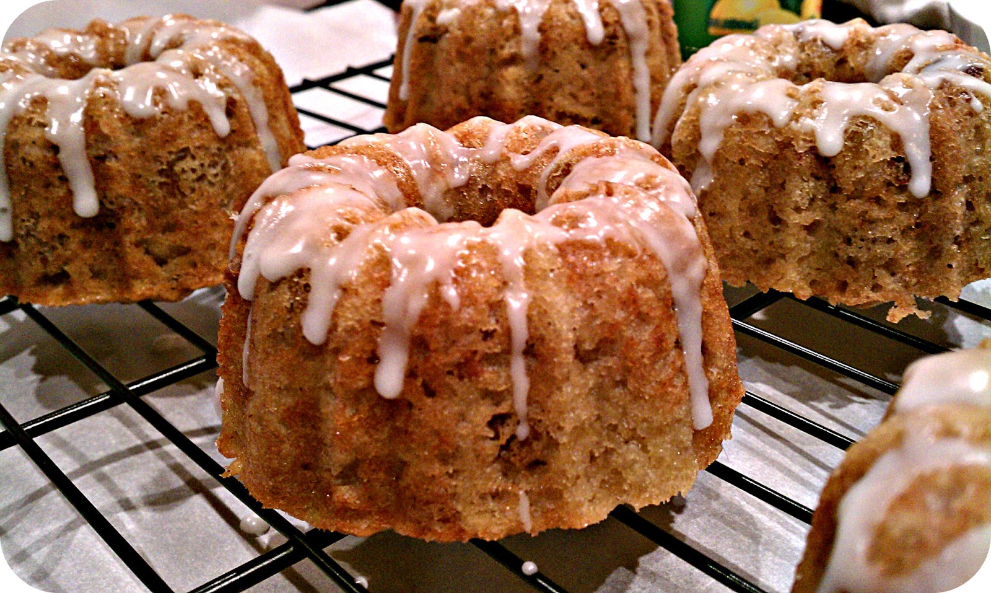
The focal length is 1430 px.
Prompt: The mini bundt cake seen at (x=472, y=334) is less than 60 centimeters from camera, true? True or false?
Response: True.

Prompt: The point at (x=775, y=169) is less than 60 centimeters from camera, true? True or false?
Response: True.

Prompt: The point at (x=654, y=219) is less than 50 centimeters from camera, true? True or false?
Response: True.

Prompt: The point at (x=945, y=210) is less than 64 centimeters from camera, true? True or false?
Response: True.

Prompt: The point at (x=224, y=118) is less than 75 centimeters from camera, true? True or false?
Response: True.

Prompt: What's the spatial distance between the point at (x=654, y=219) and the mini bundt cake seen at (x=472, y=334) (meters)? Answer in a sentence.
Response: The Euclidean distance from the point at (x=654, y=219) to the mini bundt cake seen at (x=472, y=334) measures 0.043 meters.

